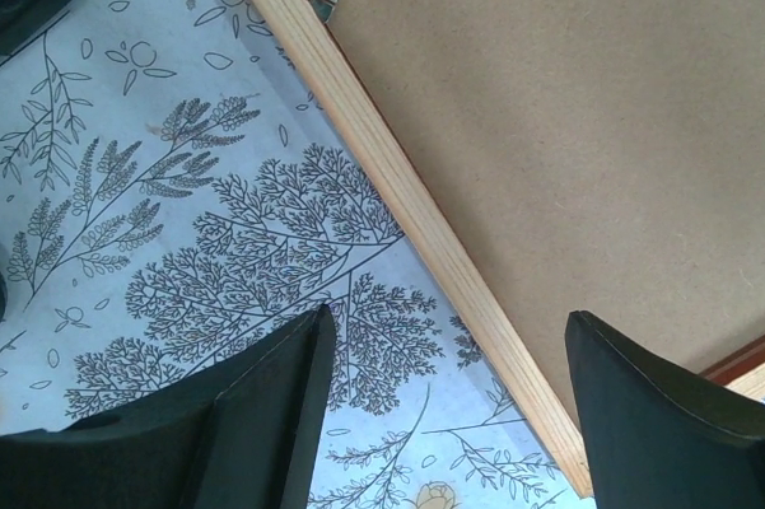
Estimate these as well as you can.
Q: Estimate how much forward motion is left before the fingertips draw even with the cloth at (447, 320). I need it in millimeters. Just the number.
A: 32
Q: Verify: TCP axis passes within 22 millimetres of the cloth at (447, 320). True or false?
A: False
